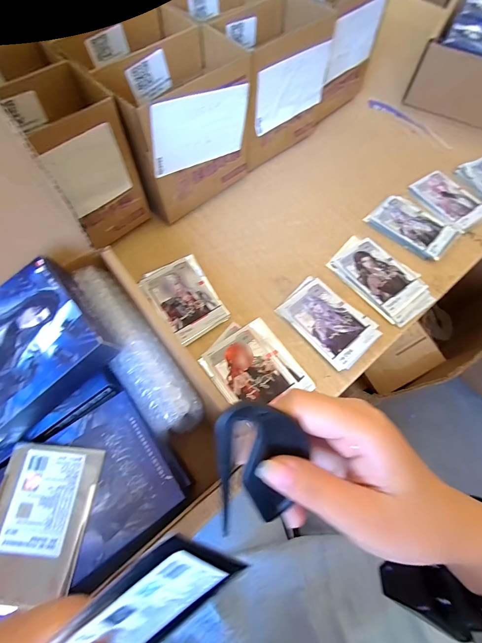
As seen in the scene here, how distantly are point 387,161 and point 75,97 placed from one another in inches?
17.58

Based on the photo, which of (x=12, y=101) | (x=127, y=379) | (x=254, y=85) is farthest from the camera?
(x=254, y=85)

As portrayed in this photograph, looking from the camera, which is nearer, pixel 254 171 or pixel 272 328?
pixel 272 328

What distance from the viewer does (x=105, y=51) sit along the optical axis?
37.8 centimetres

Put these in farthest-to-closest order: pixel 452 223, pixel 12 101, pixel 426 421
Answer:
pixel 426 421 > pixel 452 223 > pixel 12 101

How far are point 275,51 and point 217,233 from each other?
9.03 inches

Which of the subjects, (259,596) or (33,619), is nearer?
(33,619)

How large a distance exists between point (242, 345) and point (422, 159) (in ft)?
1.443

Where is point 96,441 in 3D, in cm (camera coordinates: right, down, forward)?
(-11.6, 9.6, 25.0)

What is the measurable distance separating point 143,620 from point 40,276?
233 mm

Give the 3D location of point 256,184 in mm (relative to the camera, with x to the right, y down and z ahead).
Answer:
(23, -204, 465)

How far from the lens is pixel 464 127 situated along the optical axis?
1.794 ft

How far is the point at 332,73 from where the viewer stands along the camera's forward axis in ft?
1.509

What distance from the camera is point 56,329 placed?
0.233m

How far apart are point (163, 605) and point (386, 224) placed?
456 millimetres

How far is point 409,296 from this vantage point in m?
0.383

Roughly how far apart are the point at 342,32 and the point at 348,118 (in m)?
0.136

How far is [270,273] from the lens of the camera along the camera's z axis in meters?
0.401

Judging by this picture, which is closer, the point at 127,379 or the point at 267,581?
the point at 127,379

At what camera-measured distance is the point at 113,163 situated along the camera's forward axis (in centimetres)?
33.1

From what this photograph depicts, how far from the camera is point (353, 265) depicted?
1.315 ft

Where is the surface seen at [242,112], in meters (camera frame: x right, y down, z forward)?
(0.001, -0.249, 0.372)

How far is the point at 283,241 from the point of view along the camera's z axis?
0.424 meters
